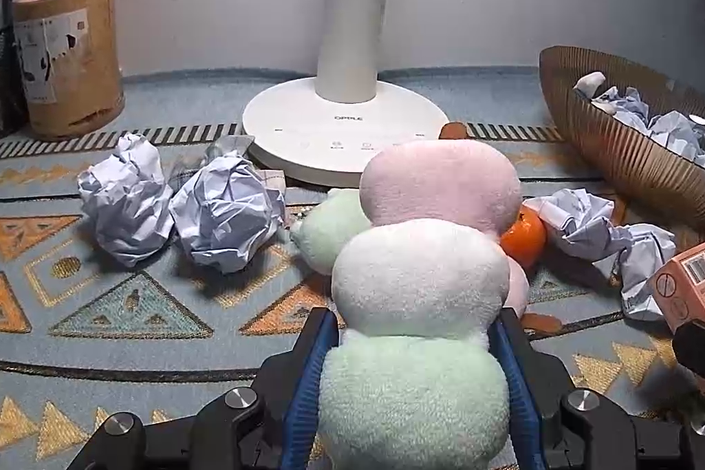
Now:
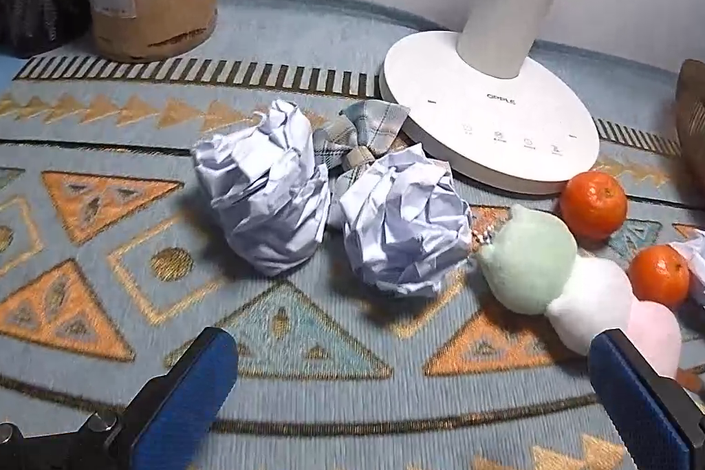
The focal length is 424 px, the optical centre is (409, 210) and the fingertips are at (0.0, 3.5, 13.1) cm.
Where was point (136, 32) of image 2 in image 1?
[58, 115]
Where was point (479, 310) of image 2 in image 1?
[302, 282]
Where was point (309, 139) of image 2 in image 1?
[157, 161]
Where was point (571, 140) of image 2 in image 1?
[417, 138]
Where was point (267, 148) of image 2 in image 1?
[115, 164]
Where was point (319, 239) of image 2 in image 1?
[164, 235]
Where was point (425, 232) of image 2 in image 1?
[217, 204]
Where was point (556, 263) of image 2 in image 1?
[352, 223]
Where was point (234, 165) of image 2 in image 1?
[96, 181]
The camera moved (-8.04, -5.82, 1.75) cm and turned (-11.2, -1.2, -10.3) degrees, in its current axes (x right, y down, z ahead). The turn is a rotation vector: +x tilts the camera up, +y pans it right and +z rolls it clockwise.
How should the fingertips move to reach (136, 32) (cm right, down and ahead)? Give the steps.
Same point in image 1: (58, 115)
Lens distortion: too large to triangulate
Depth by eye ≈ 20.6 cm
Right of the camera ≈ -17.0 cm
Down from the camera ≈ -11.0 cm
Offset = (right, down, depth) − fingertips = (-17.0, -11.0, 20.6) − (0.0, 3.5, 13.1) = (-17.0, -14.5, 7.5) cm
Is that point where the fingertips would close? no
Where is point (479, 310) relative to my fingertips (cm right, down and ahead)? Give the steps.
Same point in image 1: (302, 282)
Lens distortion: small
Corrected for the turn = (302, 282) rotated by (11.2, 1.2, 10.3) degrees = (309, 180)
Shift in x = 309 − 479 = -170 px
Pixels from centre = 309 − 409 = -100 px
Depth = (focal length × move right − pixels from centre × move ahead) ÷ shift = (424 × (-8.04) − (-100) × 1.75) ÷ (-170) = (-3408.96 − (-175)) ÷ (-170) = -3233.96 ÷ (-170) = 19.0 cm
Right of the camera = (x − centre x) × depth ÷ focal length = (479 − 409) × 19.0 ÷ 424 = 3.1 cm
Down from the camera = (y − centre y) × depth ÷ focal length = (310 − 210) × 19.0 ÷ 424 = 4.5 cm
Offset = (right, down, depth) − fingertips = (3.1, 4.5, 19.0) − (0.0, 3.5, 13.1) = (3.1, 1.0, 5.9) cm
Is that point where the fingertips would close? no
